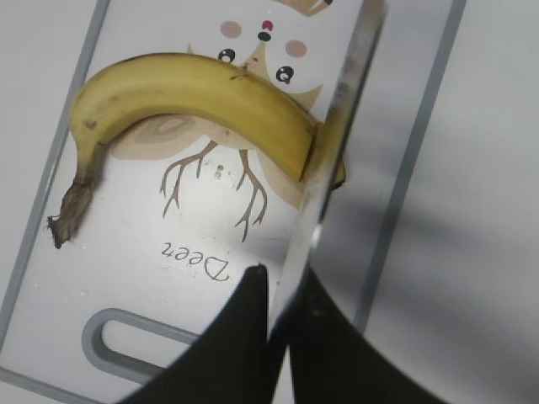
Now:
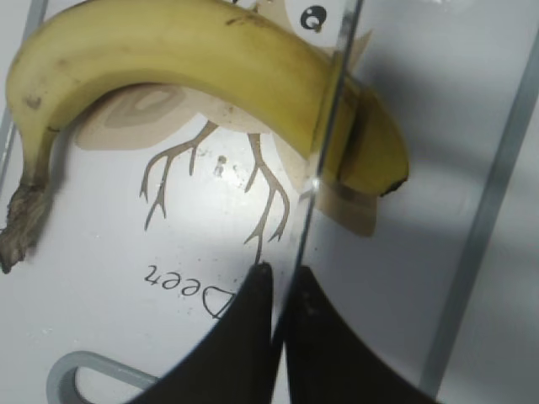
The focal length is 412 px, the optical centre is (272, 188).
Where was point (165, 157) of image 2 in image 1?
[179, 165]
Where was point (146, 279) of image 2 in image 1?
[163, 253]
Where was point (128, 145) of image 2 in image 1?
[151, 156]
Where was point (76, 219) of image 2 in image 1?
[110, 209]
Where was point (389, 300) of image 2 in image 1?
[335, 264]
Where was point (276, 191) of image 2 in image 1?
[258, 189]
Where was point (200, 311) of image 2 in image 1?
[202, 275]
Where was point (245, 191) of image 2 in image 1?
[236, 189]
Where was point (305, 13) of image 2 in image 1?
[279, 70]
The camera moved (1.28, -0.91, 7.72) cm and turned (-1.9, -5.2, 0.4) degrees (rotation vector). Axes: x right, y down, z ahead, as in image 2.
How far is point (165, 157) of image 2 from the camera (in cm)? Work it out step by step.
In image 1: (179, 165)
Lens distortion: small
Without the rotation = (179, 165) rotated by (1.9, 5.2, -0.4) degrees = (217, 152)
Parallax in x = 217 - 165 = 52 px
Pixels from centre = 217 - 272 = -55 px
Depth = (focal length · move right - pixels from centre · move ahead) / parallax = (412 · 1.28 - (-55) · 7.72) / 52 = (527.36 - (-424.6)) / 52 = 951.96 / 52 = 18.3 cm
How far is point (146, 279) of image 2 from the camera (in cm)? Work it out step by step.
In image 1: (163, 253)
Lens distortion: small
Without the rotation = (163, 253) rotated by (1.9, 5.2, -0.4) degrees = (203, 239)
Parallax in x = 203 - 146 = 57 px
Pixels from centre = 203 - 272 = -69 px
Depth = (focal length · move right - pixels from centre · move ahead) / parallax = (412 · 1.28 - (-69) · 7.72) / 57 = (527.36 - (-532.68)) / 57 = 1060.04 / 57 = 18.6 cm
